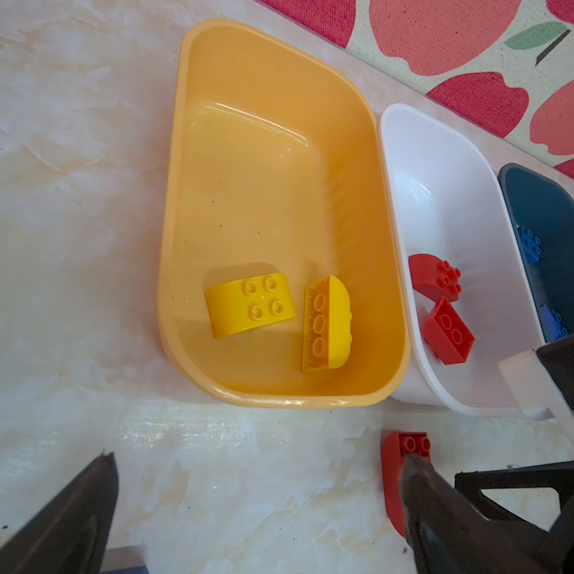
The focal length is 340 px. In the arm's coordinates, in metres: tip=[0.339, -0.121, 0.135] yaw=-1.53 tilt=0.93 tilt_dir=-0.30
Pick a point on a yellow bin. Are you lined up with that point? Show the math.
Yellow bin: pixel (169, 245)
Where the gripper would land, going straight down: (168, 448)
Gap right in the picture ~ -0.021 m
Gap up in the picture ~ 0.089 m
Picture right, in the arm's axes = (cos(yaw), sin(yaw)) = (cos(-1.53), sin(-1.53)) = (0.041, -0.999)
Picture up, in the arm's axes = (-sin(yaw), cos(yaw)) = (0.999, 0.041)
Move = gap right * picture right + gap up * picture up = -0.021 * (0.041, -0.999) + 0.089 * (0.999, 0.041) = (0.088, 0.025) m
New position = tip + move = (0.339, -0.121) + (0.088, 0.025) = (0.427, -0.096) m
Length of the move = sqrt(0.088**2 + 0.025**2) = 0.091 m
Lined up (within 0.02 m)? 0.091 >= 0.02, so no
